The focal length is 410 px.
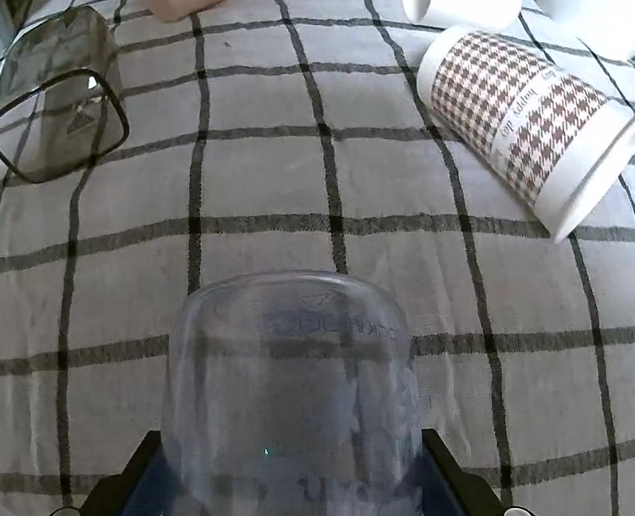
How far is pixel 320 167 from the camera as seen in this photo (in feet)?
0.59

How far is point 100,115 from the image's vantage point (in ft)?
0.66

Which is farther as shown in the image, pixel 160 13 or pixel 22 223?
pixel 160 13

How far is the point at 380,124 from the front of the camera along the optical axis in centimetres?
19.3

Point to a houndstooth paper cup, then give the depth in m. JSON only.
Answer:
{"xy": [522, 114], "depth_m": 0.137}

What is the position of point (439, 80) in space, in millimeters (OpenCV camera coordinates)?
(55, -81, 165)

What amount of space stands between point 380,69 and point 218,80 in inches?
3.51

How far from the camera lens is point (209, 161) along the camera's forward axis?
0.600 feet

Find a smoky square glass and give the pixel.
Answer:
(53, 94)

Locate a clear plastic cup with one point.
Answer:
(288, 404)

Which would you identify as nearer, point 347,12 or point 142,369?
point 142,369

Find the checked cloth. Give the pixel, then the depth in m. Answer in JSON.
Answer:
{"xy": [351, 193], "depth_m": 0.175}

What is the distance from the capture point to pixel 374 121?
0.19 metres

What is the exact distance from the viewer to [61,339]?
0.15 meters

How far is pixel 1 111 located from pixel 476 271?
22.0 cm

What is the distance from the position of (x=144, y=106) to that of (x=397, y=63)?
14.3 centimetres

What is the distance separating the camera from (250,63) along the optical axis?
0.703 ft

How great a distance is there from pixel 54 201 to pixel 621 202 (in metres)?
0.30

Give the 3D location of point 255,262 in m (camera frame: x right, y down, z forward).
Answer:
(-0.025, 0.002, 0.161)

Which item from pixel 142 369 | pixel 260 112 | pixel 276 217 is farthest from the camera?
pixel 260 112

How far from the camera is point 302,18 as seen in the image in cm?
23.6
